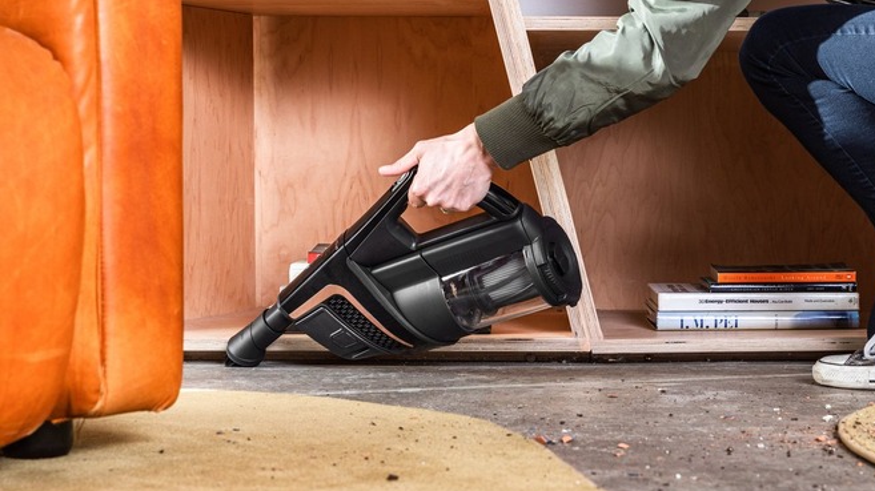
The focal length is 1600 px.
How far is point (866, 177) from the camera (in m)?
1.96
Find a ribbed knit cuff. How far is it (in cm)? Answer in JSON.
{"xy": [512, 133], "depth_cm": 185.6}
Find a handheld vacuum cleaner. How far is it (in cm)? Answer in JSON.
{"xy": [418, 281], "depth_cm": 197.0}
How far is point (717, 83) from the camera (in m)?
2.52
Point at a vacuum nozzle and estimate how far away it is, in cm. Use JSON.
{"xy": [256, 338], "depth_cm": 209.2}
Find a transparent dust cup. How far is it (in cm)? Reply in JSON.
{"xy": [516, 282], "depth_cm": 194.3}
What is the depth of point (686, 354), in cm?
217.9
